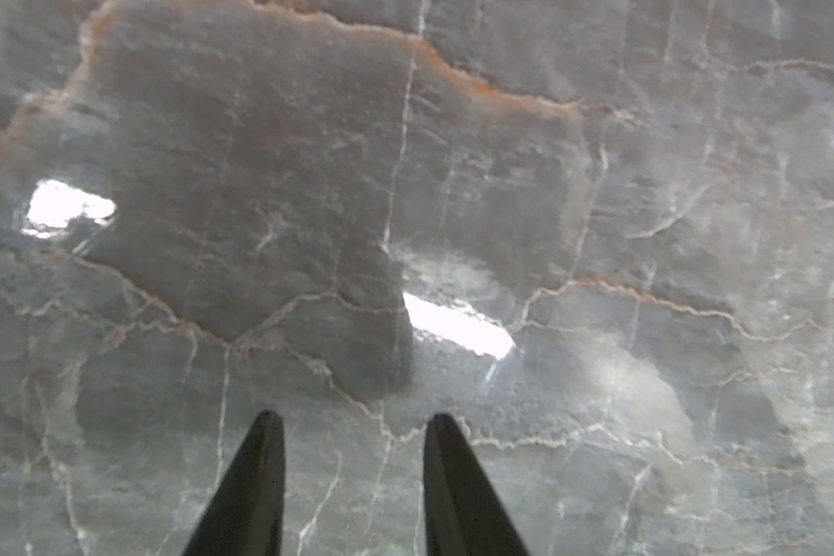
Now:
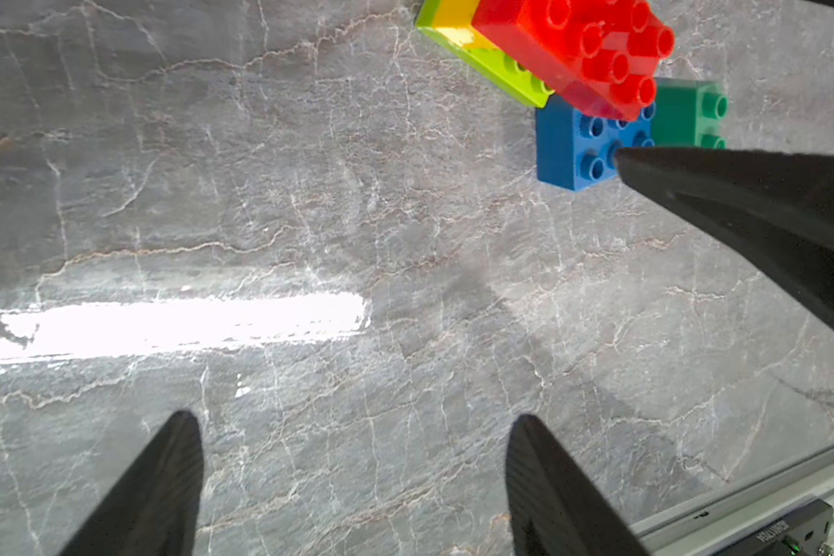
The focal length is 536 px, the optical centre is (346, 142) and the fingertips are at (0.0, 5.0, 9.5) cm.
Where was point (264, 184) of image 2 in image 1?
[811, 256]
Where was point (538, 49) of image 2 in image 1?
out of view
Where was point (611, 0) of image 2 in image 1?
out of view
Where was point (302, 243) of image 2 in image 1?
[816, 349]
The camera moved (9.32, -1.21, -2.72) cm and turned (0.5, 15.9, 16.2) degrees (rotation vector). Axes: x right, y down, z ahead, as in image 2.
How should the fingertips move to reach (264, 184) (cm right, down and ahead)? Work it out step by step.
Same point in image 1: (811, 256)
Lens distortion: small
With the camera's turn undone = (811, 256) rotated by (-0.5, -15.9, -16.2) degrees = (609, 148)
Shift in x = 609 − 264 = 345 px
Pixels from centre = 609 − 346 = 263 px
Depth = (focal length × move right − pixels from centre × move ahead) ÷ shift = (536 × 9.32 − 263 × (-2.72)) ÷ 345 = (4995.52 − (-715.36)) ÷ 345 = 5710.88 ÷ 345 = 16.6 cm
Right of the camera = (x − centre x) × depth ÷ focal length = (264 − 346) × 16.6 ÷ 536 = -2.5 cm
Down from the camera = (y − centre y) × depth ÷ focal length = (184 − 142) × 16.6 ÷ 536 = 1.3 cm
From the fingertips = (right, down, depth) − fingertips = (-2.5, 1.3, 16.6) − (0.0, 5.0, 9.5) = (-2.5, -3.7, 7.1) cm
Would the fingertips close on that exact spot? no
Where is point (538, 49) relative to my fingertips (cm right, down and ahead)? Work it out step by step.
Same point in image 1: out of view, so can't triangulate
Depth ≈ 16.2 cm
Right of the camera ≈ 5.8 cm
Down from the camera ≈ -2.6 cm
From the fingertips = (right, down, depth) − fingertips = (5.8, -2.6, 16.2) − (0.0, 5.0, 9.5) = (5.8, -7.6, 6.7) cm
Would the fingertips close on that exact spot? no
